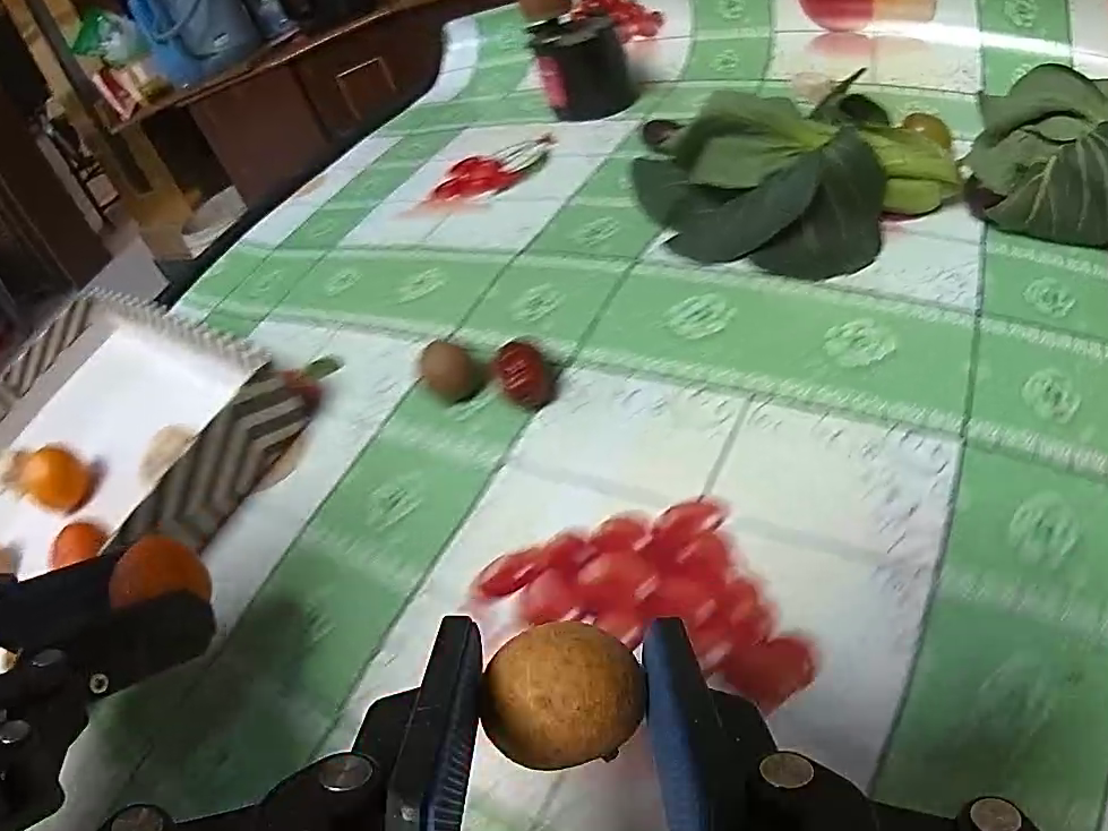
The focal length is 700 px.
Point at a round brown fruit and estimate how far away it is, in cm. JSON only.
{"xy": [558, 693], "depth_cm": 10.6}
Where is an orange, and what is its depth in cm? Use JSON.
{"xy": [156, 565], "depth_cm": 16.5}
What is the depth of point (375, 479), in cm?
24.1
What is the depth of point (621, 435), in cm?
21.9
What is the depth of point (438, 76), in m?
0.539
